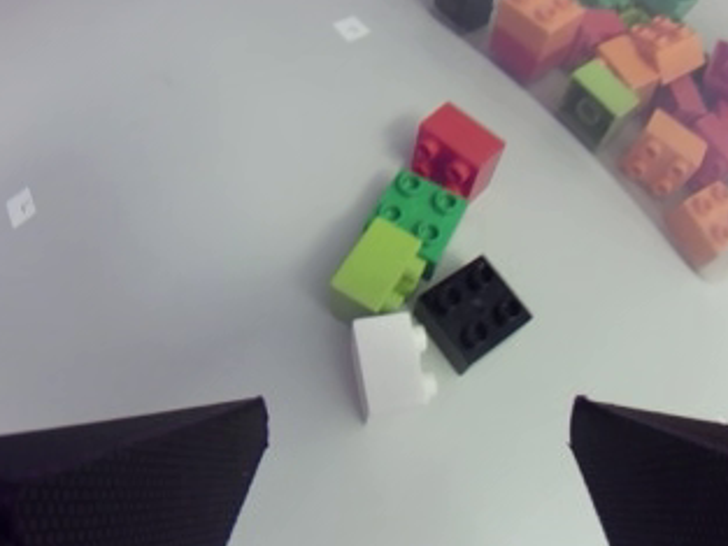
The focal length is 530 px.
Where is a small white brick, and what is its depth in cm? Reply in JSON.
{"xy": [396, 386], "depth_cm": 16.6}
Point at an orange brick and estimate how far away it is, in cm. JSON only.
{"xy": [661, 161], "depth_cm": 21.5}
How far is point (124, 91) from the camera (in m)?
0.23
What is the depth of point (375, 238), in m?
0.19
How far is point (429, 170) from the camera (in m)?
0.22
